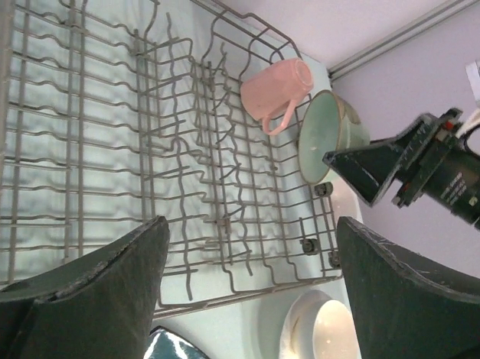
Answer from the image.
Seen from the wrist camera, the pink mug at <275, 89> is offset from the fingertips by three centimetres to the right.
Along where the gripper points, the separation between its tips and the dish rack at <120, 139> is twenty-two centimetres.
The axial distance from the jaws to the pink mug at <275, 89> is thirty-eight centimetres.
